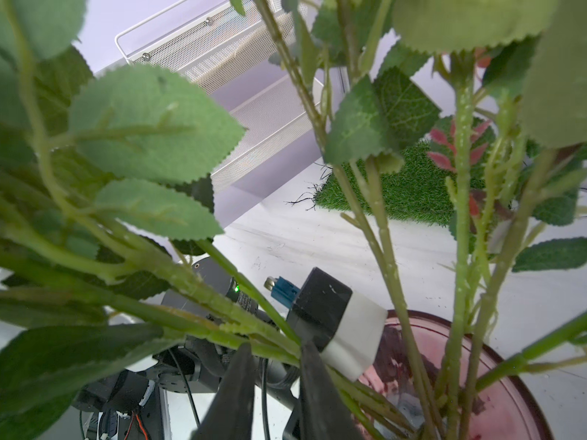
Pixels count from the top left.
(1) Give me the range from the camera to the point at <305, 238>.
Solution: That's 21.5 in.
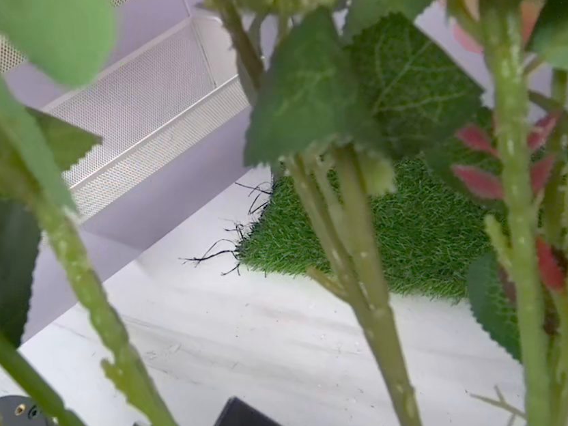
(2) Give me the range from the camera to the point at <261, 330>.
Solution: That's 19.5 in.
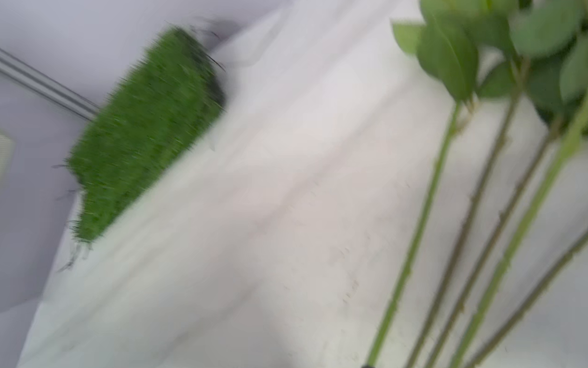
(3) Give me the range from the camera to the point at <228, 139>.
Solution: That's 15.9 in.
